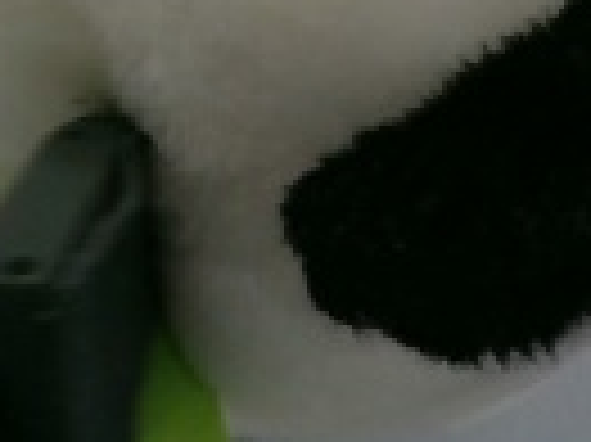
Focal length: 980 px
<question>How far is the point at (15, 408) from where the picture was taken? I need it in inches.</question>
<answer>2.9 in</answer>
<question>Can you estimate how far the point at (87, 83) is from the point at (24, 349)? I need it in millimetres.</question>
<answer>33 mm</answer>
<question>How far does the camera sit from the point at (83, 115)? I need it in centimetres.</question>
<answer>9.9 cm</answer>
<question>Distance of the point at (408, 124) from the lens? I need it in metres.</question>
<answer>0.082 m</answer>
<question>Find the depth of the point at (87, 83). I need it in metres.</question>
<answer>0.096 m</answer>
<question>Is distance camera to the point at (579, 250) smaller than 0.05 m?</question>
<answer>no</answer>
